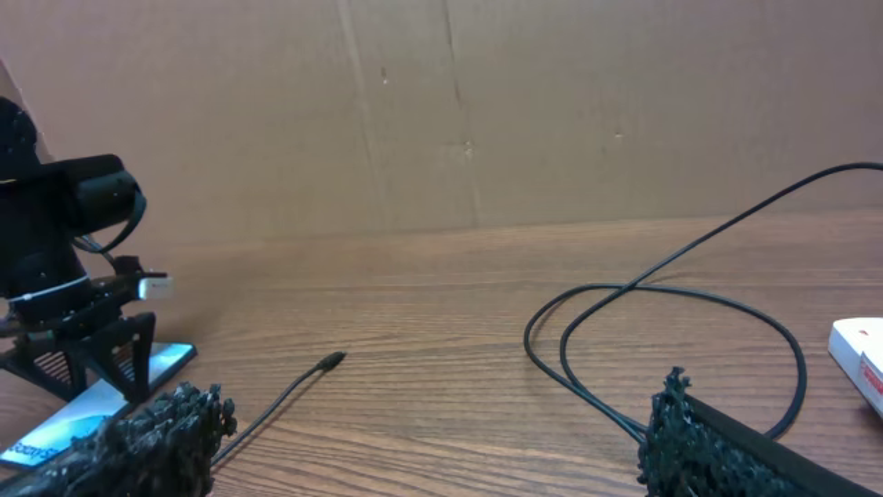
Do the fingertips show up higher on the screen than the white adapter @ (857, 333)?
no
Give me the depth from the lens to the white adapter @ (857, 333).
approximately 30.8 cm
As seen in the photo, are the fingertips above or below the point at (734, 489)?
above
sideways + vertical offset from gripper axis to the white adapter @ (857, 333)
right 29.0 cm and down 11.2 cm
